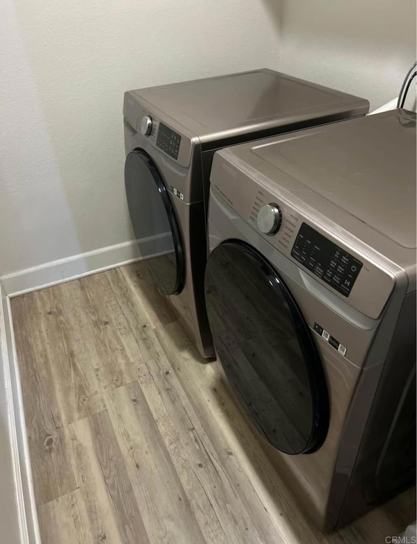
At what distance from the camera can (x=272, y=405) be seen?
1.00m

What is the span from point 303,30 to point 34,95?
39.8 inches

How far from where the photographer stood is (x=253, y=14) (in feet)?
5.35

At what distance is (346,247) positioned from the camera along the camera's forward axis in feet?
2.11

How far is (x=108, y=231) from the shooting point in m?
1.91

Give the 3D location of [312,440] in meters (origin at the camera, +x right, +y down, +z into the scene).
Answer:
(0.21, 0.34, 0.85)

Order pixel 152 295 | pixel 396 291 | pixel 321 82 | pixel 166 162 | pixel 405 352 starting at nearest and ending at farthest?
pixel 396 291 < pixel 405 352 < pixel 166 162 < pixel 321 82 < pixel 152 295

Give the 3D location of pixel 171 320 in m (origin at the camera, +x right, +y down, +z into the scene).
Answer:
(-0.15, 0.20, 1.71)

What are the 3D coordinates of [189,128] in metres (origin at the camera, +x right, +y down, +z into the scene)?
(-0.05, -0.38, 1.11)

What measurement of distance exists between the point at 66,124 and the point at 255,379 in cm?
118

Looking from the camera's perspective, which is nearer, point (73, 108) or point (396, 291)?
point (396, 291)

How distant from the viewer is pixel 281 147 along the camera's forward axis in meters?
0.95

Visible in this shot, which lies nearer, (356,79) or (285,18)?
(356,79)

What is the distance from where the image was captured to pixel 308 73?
1604mm

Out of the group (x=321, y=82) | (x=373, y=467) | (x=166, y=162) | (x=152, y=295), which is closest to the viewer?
(x=373, y=467)

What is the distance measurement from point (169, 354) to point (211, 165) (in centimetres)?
78

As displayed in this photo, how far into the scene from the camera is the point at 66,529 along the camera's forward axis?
1.12 m

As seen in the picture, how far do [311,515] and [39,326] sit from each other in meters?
1.21

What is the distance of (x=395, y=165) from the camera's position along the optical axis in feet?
2.78

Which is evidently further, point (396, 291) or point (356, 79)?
point (356, 79)

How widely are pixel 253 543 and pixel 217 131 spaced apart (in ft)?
3.45

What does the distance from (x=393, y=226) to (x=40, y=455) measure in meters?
1.19

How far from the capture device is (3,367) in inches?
56.2
